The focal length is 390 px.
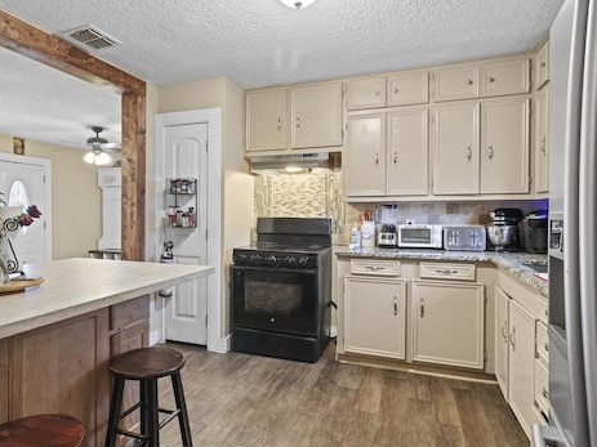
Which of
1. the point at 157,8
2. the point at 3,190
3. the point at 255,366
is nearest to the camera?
the point at 157,8

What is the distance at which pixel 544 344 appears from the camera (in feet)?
6.13

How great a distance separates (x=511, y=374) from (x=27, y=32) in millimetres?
3606

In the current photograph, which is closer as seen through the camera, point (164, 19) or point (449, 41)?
point (164, 19)

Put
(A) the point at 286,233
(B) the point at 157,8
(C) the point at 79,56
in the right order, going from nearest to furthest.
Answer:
1. (B) the point at 157,8
2. (C) the point at 79,56
3. (A) the point at 286,233

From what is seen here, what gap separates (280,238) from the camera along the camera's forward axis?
3925mm

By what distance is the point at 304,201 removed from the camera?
392 centimetres

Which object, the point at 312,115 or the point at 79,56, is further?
the point at 312,115

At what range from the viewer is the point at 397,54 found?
3.01 meters

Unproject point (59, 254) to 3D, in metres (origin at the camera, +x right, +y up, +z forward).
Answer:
(-4.00, -0.52, 6.17)

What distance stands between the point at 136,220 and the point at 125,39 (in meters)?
1.50

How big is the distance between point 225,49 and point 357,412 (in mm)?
2628

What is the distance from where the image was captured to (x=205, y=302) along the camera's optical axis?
349 centimetres

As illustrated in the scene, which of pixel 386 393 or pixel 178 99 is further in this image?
pixel 178 99

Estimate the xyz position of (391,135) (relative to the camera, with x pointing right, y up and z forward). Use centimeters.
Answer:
(77, 74, 338)

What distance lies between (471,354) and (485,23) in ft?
7.37

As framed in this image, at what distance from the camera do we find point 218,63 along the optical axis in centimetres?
307

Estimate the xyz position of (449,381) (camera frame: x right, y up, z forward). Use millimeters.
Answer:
(1078, -1148, 3015)

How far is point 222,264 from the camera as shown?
11.3ft

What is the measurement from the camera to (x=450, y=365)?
9.92ft

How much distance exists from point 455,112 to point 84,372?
3101 millimetres

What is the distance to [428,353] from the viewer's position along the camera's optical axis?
306 centimetres

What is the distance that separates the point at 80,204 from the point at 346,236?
4.95 metres
